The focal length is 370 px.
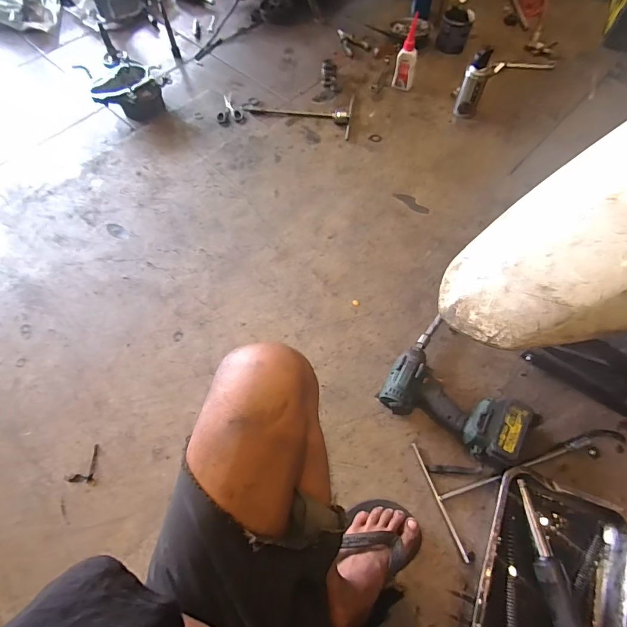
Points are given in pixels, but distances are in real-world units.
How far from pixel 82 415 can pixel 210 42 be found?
130.9cm

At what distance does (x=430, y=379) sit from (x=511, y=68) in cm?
119.5

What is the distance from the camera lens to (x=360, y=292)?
2.766 ft

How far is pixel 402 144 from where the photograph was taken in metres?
1.081

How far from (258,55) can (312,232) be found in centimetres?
81.0

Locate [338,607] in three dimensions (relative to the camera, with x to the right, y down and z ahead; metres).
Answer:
(0.033, 0.394, 0.492)

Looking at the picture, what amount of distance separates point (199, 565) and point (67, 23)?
5.997ft

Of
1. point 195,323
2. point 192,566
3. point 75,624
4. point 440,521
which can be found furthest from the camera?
point 195,323

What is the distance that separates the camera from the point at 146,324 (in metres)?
0.825

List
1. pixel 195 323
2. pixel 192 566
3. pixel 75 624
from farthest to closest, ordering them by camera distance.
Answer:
pixel 195 323
pixel 192 566
pixel 75 624

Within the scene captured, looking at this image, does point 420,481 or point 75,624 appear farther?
point 420,481

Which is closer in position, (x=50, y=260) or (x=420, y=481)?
(x=420, y=481)

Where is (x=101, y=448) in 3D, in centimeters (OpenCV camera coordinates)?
(-40.6, 25.9, 70.8)

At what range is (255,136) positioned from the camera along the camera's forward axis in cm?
109.2

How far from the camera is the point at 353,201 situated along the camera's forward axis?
976 mm

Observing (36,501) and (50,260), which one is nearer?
(36,501)

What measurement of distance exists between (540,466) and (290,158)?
0.952 m

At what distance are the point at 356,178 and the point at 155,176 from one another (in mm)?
553

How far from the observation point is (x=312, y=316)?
2.692 ft

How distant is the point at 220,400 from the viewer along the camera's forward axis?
1.181 ft

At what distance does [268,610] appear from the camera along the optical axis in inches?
13.59

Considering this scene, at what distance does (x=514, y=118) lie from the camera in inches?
45.00

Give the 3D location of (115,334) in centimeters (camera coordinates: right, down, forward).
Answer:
(-43.8, 4.7, 81.7)
